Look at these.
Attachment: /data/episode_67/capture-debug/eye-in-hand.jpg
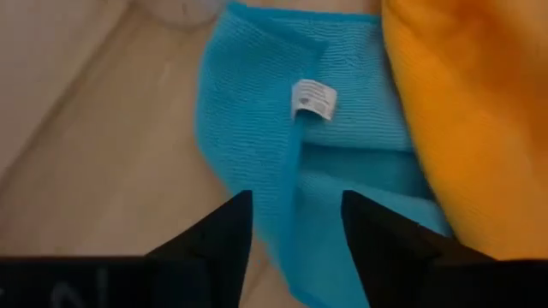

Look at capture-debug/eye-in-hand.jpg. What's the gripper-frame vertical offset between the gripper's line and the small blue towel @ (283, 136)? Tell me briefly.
Around 18 mm up, I think.

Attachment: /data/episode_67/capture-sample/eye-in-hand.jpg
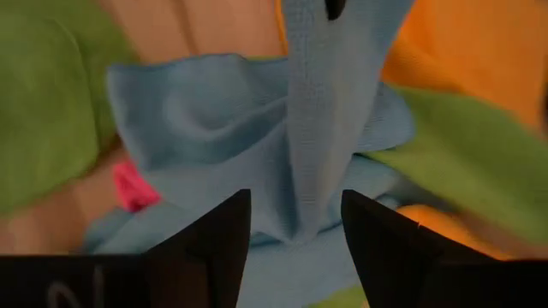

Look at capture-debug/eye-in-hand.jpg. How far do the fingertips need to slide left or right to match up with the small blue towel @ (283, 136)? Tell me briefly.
Around 7 mm left.

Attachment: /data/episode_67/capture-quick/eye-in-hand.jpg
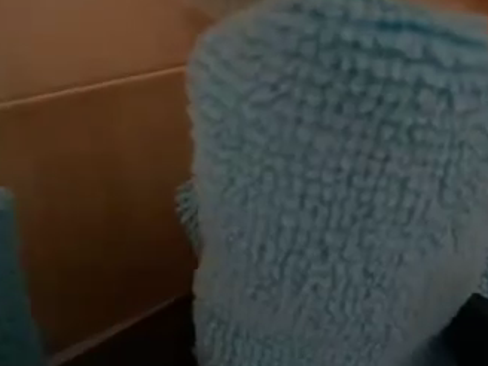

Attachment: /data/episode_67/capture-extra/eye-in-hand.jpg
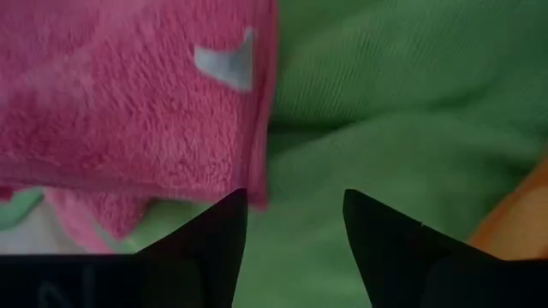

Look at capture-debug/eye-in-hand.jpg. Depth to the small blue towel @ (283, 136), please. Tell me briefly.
About 135 mm.

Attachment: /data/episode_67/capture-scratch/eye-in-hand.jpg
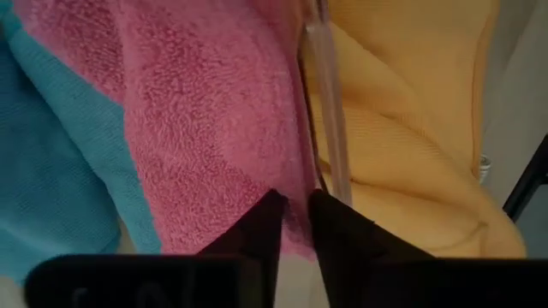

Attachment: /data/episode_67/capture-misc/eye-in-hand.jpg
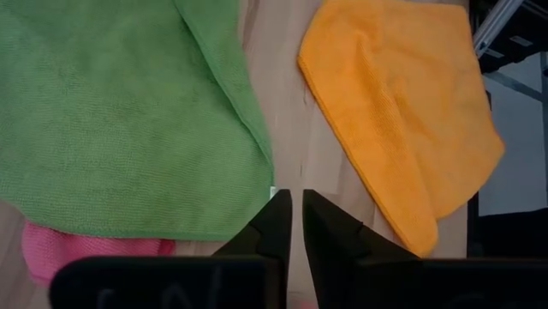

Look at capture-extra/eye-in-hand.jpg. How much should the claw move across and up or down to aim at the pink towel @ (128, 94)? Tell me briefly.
Correction is 85 mm left and 37 mm up.

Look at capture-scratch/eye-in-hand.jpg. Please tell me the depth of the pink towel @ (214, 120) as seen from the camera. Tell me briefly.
Depth: 106 mm.

